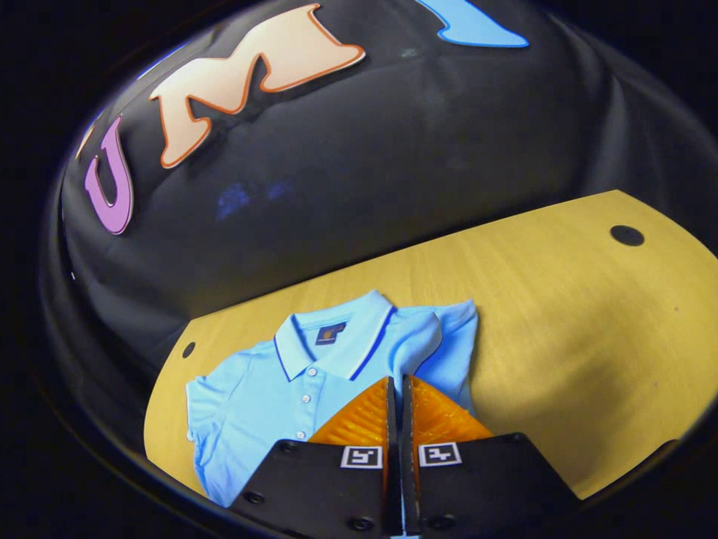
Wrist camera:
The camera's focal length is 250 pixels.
<question>Quick one: depth of pixel (479, 323), in centimeters? Leave out the unit.</question>
<answer>20.9</answer>
<question>What is the direct line distance between pixel (302, 181) and pixel (547, 361), in centimeters? Leave out the unit.</question>
<answer>36.9</answer>
<question>How far does the camera sit from pixel (255, 373), in centimeters? Leave out the unit.</question>
<answer>27.7</answer>
<question>Tell me the distance between pixel (479, 323) and pixel (348, 130). Measure in centimeters. Leave out the unit.</question>
<answer>30.1</answer>
<question>Measure the straight-line distance from pixel (545, 432) to pixel (255, 373). Measure in centimeters. Leave out the unit.</question>
<answer>33.5</answer>
<question>How far away from the viewer does pixel (547, 361) sit, in centimeters? Leave out the unit.</question>
<answer>14.0</answer>
<question>Find the distance between pixel (348, 130) and the camera. Measure in centimeters. Leave out the unit.</question>
<answer>25.9</answer>
